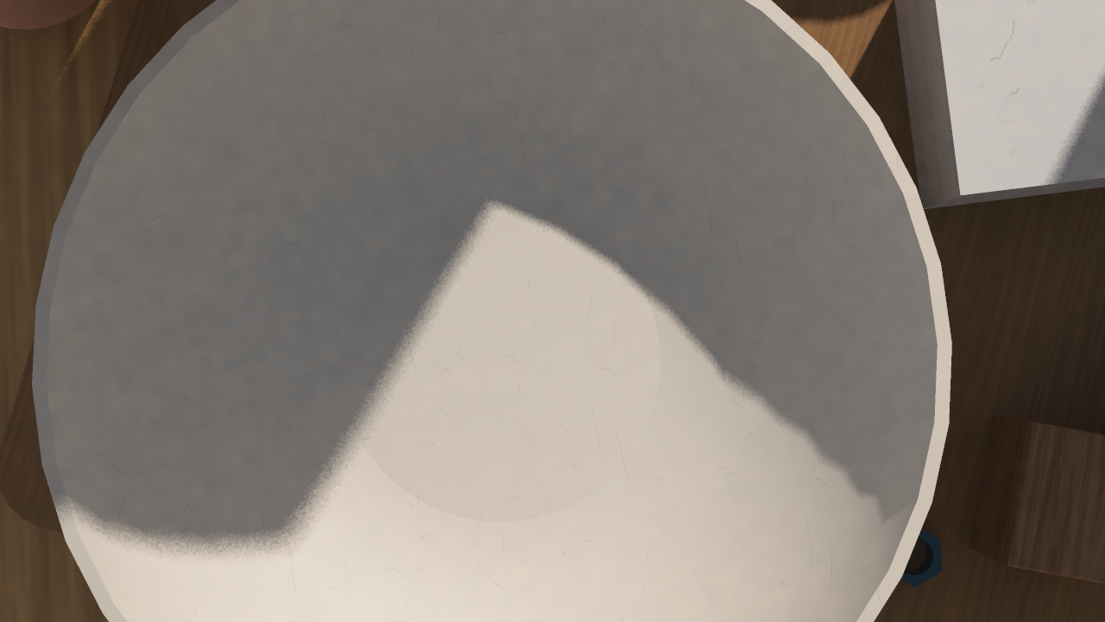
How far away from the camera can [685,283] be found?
0.375 metres

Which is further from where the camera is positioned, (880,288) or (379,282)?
(379,282)

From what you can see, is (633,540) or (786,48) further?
(633,540)

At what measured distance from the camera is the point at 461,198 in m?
0.376

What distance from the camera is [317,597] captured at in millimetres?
363

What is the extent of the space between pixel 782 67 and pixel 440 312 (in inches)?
3.91

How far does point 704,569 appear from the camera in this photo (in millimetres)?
364

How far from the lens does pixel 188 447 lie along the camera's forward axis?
0.359 m

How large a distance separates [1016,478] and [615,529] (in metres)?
0.092

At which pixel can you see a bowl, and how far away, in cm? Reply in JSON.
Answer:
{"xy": [492, 322], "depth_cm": 37.5}

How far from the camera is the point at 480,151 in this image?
1.230 feet

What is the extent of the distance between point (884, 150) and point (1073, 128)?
0.162 ft

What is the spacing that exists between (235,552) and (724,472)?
11.4 centimetres

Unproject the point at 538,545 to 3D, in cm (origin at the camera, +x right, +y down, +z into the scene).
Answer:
(-0.3, 5.5, 37.4)

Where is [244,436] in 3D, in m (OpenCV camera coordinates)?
(-0.072, 0.029, 0.368)

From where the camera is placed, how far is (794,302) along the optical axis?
36.3cm

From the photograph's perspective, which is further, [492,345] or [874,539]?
[492,345]

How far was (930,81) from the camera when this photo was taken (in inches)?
14.08
